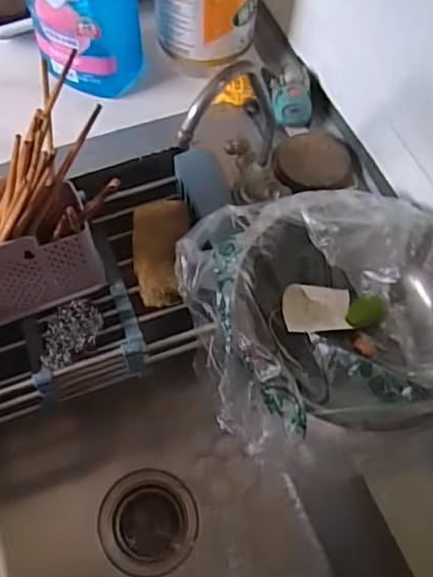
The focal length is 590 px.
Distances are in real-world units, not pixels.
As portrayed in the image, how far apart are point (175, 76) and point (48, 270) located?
273mm

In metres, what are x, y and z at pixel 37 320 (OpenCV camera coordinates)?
(-0.190, 0.033, 0.615)

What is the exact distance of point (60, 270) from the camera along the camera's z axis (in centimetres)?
57.8

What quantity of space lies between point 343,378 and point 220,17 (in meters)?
0.38

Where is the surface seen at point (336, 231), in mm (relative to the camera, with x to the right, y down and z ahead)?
(104, -50, 513)

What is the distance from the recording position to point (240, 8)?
1.955ft

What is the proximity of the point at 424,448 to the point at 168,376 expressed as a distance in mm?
440

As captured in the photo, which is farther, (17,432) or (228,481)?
(17,432)

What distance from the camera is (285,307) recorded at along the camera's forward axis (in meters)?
0.53

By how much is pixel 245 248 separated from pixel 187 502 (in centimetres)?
33.4

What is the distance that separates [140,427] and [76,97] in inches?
17.44

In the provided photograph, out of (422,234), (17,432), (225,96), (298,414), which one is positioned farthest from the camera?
(17,432)

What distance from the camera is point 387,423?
44.7 centimetres

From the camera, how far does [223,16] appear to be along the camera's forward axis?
595 millimetres

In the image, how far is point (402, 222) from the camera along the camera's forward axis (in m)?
0.50

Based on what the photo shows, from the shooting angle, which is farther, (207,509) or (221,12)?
(207,509)

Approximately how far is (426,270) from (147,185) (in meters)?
0.30

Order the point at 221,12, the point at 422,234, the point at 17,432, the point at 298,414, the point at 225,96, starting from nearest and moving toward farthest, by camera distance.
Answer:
the point at 298,414 → the point at 422,234 → the point at 221,12 → the point at 225,96 → the point at 17,432

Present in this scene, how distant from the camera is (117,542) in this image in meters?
0.65

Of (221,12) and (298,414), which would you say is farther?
(221,12)

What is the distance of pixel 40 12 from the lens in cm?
58.0

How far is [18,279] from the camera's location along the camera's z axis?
555 millimetres

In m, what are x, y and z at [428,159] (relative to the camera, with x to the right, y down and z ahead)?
(0.251, -0.153, 0.702)
